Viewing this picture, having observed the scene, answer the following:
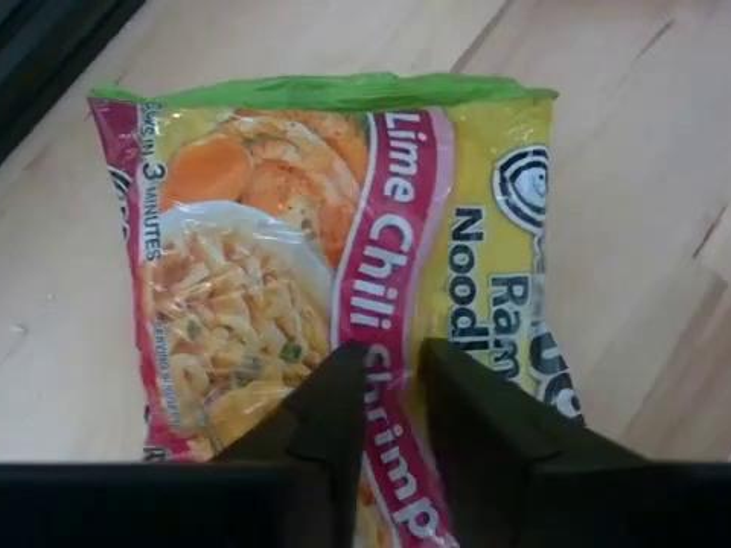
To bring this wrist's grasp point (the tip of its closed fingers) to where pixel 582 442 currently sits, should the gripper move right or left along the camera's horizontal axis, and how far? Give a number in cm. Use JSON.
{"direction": "right", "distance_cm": 2.0}

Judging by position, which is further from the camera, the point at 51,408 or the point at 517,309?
the point at 51,408

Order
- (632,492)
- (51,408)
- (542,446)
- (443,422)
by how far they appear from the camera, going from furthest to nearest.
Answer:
(51,408) > (443,422) > (542,446) > (632,492)

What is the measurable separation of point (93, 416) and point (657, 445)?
15.1cm

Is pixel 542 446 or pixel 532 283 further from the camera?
pixel 532 283

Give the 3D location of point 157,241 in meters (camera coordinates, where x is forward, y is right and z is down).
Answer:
(0.098, -0.042, -0.007)

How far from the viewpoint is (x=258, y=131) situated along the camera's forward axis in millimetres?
97

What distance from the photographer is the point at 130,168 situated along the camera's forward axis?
100mm

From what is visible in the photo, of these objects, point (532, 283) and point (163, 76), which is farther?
point (163, 76)

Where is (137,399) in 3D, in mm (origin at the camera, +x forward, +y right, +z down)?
(132, -62, 34)

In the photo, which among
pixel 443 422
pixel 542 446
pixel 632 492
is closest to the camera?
pixel 632 492

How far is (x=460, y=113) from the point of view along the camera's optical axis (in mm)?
98

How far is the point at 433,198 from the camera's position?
97 mm

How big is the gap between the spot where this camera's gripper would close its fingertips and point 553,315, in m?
0.050

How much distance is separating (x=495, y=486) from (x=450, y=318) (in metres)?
0.037

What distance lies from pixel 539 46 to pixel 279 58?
0.243ft

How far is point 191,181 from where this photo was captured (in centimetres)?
9.8

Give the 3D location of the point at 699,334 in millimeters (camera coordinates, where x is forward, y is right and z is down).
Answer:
(133, 89, 16)

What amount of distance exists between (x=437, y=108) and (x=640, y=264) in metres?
0.077

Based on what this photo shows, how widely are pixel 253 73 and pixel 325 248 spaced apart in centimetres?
7.2

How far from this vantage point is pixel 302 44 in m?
0.140

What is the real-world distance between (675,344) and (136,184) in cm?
13.9

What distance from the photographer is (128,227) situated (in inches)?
3.97

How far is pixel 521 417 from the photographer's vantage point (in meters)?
0.069

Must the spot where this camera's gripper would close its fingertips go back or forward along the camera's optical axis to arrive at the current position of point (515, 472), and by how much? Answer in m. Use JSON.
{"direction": "back", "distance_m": 0.050}

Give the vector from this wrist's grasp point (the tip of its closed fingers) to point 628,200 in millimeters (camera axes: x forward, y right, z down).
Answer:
(27, 65, -40)

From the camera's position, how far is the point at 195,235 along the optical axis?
0.318 ft
